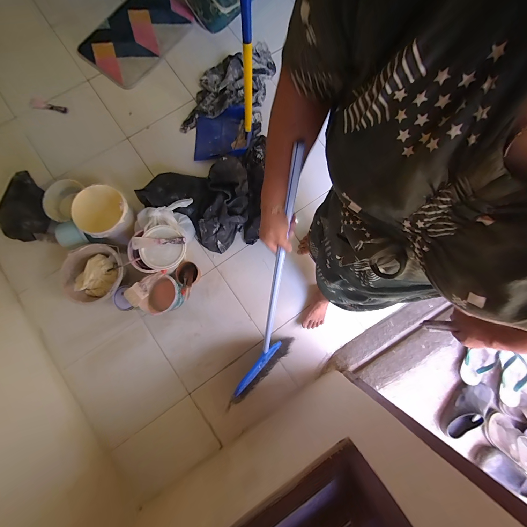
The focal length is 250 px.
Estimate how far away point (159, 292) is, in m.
0.975
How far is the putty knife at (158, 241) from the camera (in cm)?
95.4
